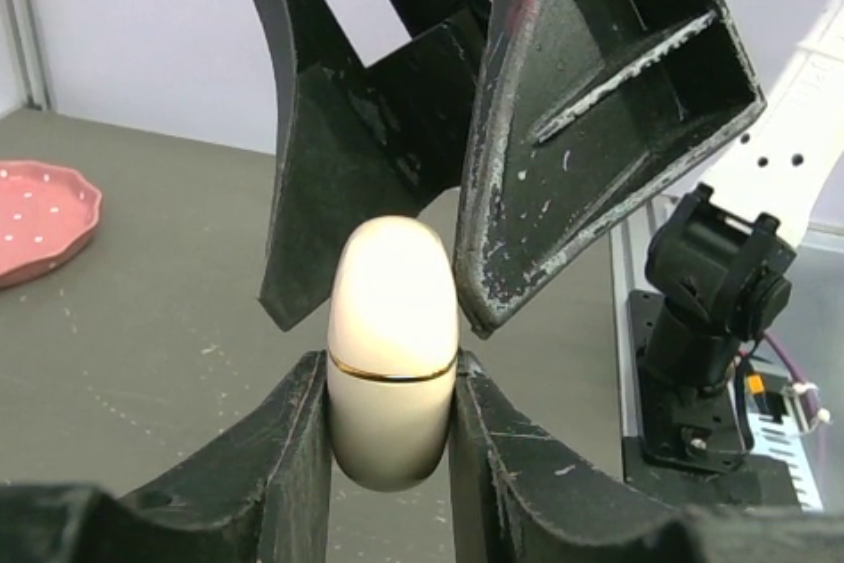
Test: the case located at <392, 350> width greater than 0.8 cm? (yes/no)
yes

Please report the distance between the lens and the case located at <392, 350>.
around 109 mm

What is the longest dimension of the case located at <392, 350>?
around 49 mm

